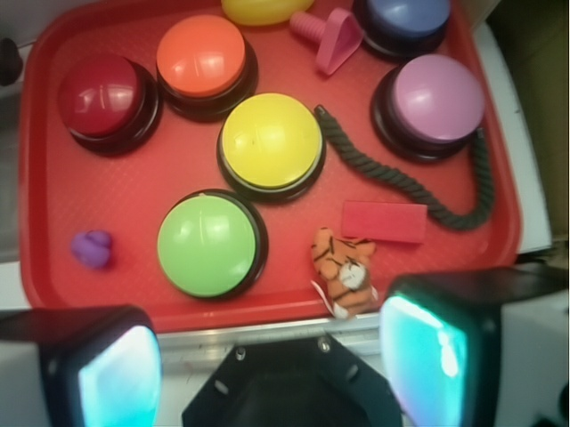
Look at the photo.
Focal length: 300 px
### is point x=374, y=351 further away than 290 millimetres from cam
No.

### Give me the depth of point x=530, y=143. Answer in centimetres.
24.9 centimetres.

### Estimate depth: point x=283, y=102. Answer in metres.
0.217 metres.

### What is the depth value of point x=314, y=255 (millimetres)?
209 millimetres.

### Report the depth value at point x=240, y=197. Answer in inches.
9.1 inches.

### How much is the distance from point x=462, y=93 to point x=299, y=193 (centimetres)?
14.8 centimetres.

